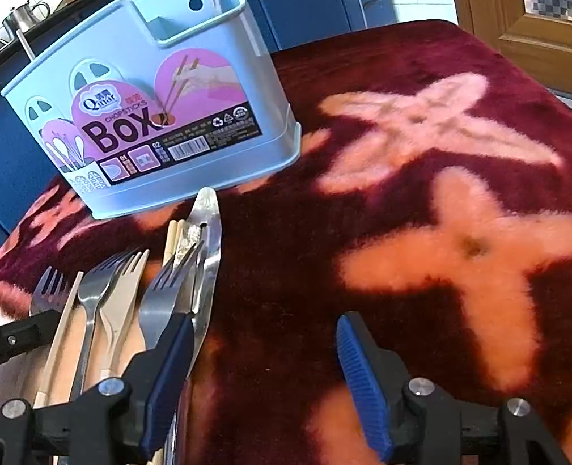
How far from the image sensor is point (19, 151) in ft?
1.70

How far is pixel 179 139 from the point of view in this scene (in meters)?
0.21

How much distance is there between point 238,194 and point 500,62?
25.3cm

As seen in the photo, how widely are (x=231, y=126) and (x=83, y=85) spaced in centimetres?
10.0

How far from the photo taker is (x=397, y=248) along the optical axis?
13.7cm

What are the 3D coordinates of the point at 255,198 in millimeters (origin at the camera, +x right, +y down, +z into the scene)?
(-17, -20, 200)

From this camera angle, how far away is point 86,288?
166mm

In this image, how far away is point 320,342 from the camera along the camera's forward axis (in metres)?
0.12

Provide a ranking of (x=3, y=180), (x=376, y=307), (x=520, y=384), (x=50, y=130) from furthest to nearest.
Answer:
(x=3, y=180) > (x=50, y=130) > (x=376, y=307) > (x=520, y=384)

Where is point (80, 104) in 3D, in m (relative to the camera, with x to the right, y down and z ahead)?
(-0.131, -0.084, 0.185)

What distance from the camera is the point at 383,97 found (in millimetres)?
241

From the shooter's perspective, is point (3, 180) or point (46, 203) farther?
point (3, 180)

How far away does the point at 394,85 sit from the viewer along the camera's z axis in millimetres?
251

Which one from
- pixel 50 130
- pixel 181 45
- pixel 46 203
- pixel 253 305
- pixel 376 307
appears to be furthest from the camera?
pixel 46 203

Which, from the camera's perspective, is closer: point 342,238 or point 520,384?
point 520,384

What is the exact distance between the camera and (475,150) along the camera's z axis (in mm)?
166

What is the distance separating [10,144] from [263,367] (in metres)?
0.68

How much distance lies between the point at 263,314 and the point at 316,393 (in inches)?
1.63

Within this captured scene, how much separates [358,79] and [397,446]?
0.28m

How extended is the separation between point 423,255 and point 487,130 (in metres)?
0.11

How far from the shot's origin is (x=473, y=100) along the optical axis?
0.20 metres

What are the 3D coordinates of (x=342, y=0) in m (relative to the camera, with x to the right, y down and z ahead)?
(0.213, -0.816, 1.022)

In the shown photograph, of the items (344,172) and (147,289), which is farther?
(344,172)
